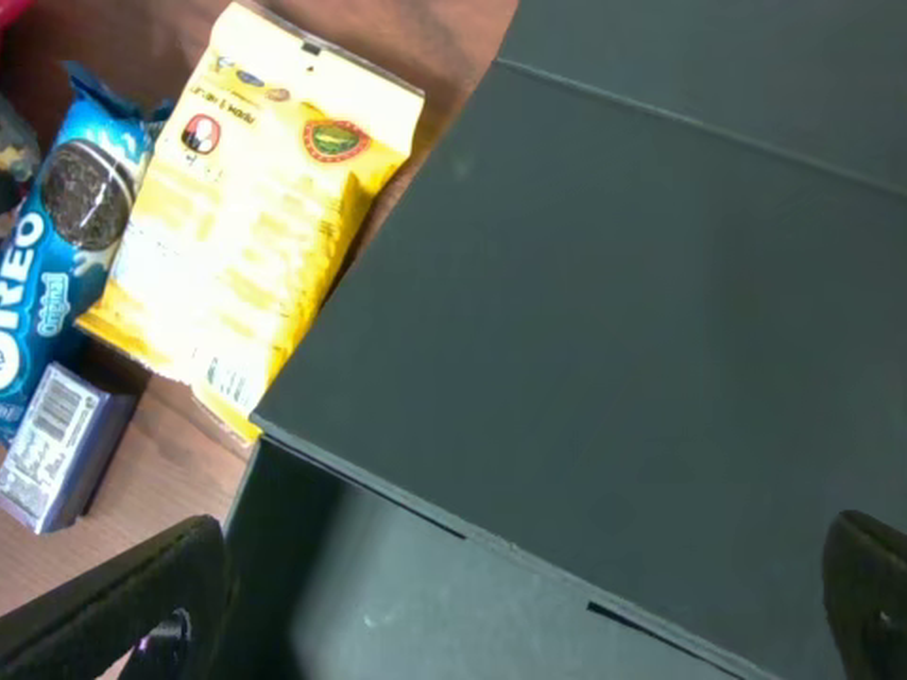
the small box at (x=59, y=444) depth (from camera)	11.4 inches
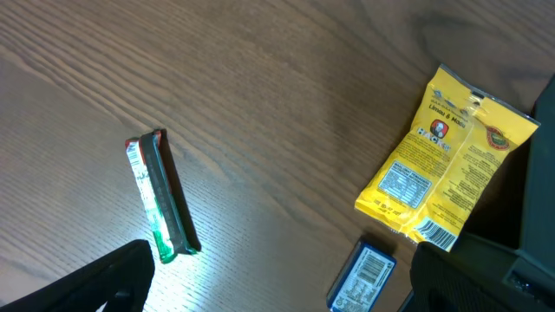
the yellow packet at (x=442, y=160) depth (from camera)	10.8 inches
